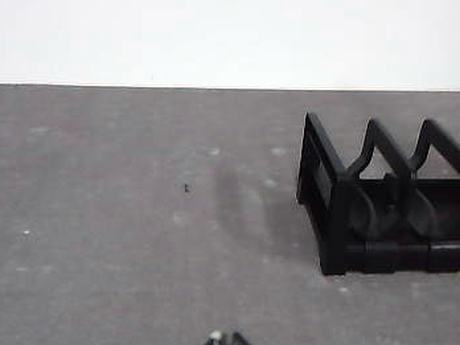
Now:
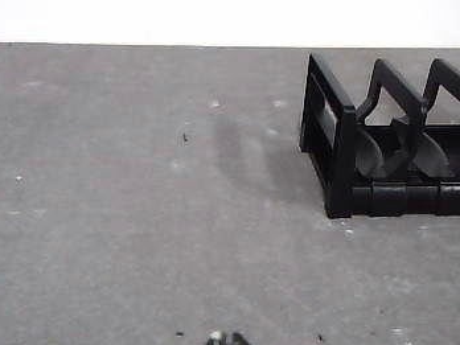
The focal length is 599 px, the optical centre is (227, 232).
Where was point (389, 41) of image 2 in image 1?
[385, 84]
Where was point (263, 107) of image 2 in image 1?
[262, 155]
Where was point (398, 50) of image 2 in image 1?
[395, 94]
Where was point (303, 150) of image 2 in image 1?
[300, 201]
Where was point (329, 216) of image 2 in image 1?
[324, 273]
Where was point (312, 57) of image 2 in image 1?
[308, 116]
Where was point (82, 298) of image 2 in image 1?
out of view
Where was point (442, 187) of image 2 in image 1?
[432, 246]
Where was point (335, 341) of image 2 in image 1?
out of view
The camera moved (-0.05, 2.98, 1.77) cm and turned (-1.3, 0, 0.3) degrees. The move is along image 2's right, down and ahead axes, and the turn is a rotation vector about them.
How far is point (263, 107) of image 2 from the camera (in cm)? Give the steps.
Same point in image 1: (262, 155)
Lens distortion: small
Without the rotation = (262, 155) rotated by (1.3, 0, -0.3) degrees = (262, 141)
Shift in y = 141 − 107 = 34 px
Pixels from centre = 141 − 232 = -91 px
Depth = (focal length × move down − pixels from centre × move ahead) / shift = (599 × 2.98 − (-91) × 1.77) / 34 = (1785.02 − (-161.07)) / 34 = 1946.09 / 34 = 57.2 cm
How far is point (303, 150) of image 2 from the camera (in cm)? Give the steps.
Same point in image 1: (300, 201)
Lens distortion: small
Without the rotation = (300, 201) rotated by (1.3, 0, -0.3) degrees = (300, 187)
Shift in y = 187 − 150 = 37 px
Pixels from centre = 187 − 232 = -45 px
Depth = (focal length × move down − pixels from centre × move ahead) / shift = (599 × 2.98 − (-45) × 1.77) / 37 = (1785.02 − (-79.65)) / 37 = 1864.67 / 37 = 50.4 cm
